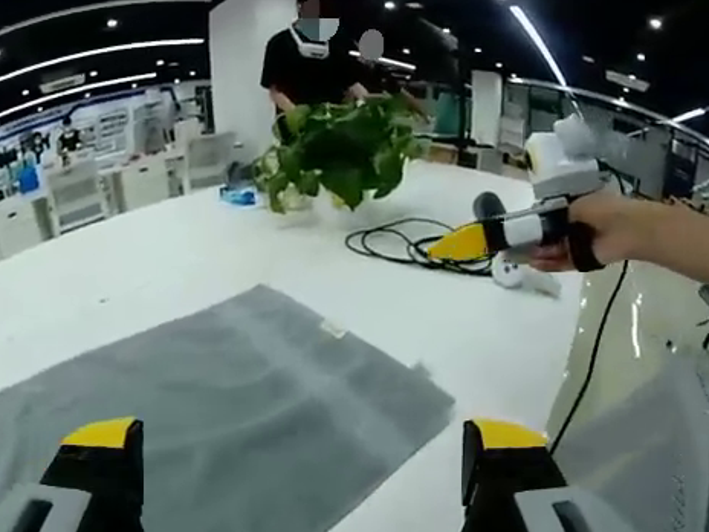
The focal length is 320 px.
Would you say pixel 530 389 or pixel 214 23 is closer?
pixel 530 389

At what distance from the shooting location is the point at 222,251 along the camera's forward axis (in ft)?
1.999

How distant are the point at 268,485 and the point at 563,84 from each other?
22.031ft

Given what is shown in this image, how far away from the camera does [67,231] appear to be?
180.5 cm

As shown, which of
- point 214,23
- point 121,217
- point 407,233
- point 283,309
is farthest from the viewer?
point 214,23

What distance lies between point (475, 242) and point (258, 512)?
0.278 metres

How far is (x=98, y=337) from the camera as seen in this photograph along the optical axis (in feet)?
1.134

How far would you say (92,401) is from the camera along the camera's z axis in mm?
248

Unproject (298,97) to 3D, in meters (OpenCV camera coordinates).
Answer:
(-0.247, -0.809, 1.386)

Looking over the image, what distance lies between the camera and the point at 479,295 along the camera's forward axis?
0.496 metres

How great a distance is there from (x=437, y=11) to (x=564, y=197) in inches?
192.20

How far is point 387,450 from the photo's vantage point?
0.831 feet

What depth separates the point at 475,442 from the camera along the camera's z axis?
8.9 centimetres

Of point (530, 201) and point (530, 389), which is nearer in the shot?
point (530, 389)

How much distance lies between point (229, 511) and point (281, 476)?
5.4cm

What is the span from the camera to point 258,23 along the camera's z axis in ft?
8.300

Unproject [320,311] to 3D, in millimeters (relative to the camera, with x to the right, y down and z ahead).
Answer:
(-47, 62, 443)

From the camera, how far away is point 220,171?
106.11 inches

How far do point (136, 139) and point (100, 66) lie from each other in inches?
129.30

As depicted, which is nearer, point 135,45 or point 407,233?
point 407,233

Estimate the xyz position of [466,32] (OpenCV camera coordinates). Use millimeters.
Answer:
(1881, -3656, 3927)

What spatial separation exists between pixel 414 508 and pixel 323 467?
0.086 m

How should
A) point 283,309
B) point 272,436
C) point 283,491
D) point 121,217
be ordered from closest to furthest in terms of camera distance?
point 283,491 → point 272,436 → point 283,309 → point 121,217
